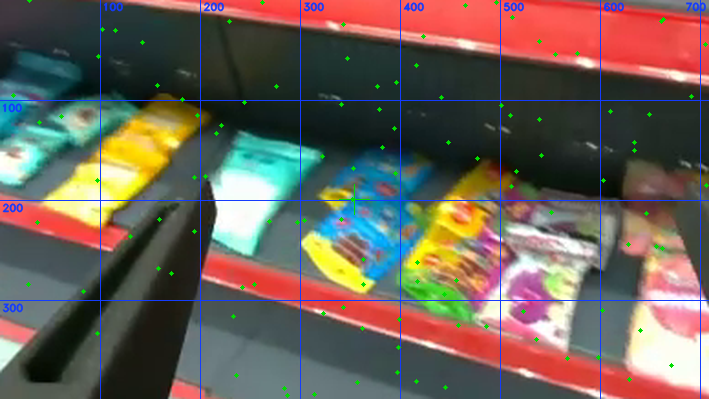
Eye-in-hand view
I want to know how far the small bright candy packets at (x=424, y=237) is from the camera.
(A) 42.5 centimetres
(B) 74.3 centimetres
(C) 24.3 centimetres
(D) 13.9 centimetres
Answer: B
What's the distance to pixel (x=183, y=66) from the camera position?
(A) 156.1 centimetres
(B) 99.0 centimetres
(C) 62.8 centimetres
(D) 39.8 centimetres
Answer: B
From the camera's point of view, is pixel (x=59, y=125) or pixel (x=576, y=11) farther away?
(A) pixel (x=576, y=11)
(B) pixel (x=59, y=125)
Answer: B
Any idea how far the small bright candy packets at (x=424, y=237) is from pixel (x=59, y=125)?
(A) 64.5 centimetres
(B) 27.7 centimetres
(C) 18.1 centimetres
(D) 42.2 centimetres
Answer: A
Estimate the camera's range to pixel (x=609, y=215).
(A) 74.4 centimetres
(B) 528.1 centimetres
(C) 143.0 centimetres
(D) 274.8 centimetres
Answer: A
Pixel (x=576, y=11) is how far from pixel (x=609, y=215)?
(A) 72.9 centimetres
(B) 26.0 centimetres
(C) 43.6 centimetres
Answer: C
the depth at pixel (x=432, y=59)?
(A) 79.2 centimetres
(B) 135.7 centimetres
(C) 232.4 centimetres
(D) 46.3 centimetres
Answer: A
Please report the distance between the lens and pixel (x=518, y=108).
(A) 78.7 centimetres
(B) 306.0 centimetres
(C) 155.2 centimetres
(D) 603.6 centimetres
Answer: A
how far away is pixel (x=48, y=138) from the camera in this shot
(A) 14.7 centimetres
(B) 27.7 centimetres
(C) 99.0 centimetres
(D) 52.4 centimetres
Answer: C
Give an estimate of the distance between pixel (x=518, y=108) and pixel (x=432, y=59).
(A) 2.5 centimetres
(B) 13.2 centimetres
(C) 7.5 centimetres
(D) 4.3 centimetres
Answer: B
